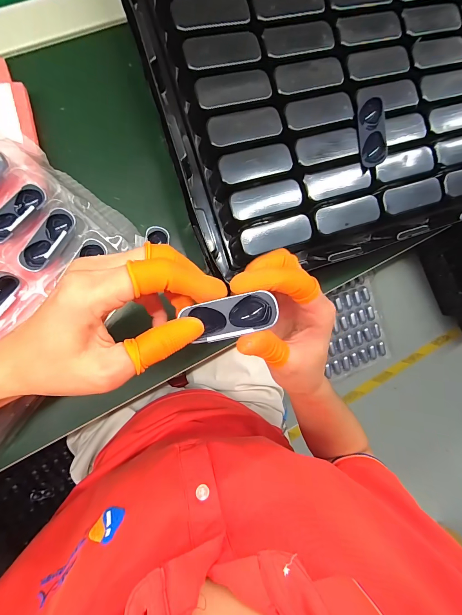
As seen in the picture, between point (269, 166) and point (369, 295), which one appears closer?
point (269, 166)

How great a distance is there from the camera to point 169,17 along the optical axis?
237 millimetres

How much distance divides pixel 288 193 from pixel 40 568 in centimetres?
35.0

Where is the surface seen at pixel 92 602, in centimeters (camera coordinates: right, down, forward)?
(-8.2, 17.6, 16.2)

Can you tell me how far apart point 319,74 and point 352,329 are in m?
0.892

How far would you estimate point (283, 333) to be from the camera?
213mm

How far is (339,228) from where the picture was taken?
26.3 cm

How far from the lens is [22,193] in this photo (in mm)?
247

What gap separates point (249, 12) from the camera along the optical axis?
0.248 metres

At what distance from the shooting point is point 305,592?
0.158 meters

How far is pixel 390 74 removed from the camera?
279 mm

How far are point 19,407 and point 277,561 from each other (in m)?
0.252

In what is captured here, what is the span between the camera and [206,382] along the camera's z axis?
1.675ft

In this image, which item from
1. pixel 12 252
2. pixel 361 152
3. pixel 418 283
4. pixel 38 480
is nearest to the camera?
pixel 12 252

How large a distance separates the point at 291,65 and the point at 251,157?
0.090 metres

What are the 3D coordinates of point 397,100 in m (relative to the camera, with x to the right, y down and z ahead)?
(0.155, -0.192, 0.277)

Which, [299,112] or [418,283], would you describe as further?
[418,283]

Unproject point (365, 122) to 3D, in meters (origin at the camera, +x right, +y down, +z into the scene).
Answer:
(0.120, -0.165, 0.266)

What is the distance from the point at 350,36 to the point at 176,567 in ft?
1.431

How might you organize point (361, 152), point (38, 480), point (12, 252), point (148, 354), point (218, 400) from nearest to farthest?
point (148, 354), point (12, 252), point (361, 152), point (218, 400), point (38, 480)

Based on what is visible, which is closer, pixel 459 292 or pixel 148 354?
pixel 148 354

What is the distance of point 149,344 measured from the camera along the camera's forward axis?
0.504 feet

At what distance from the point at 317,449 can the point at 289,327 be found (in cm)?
22.6
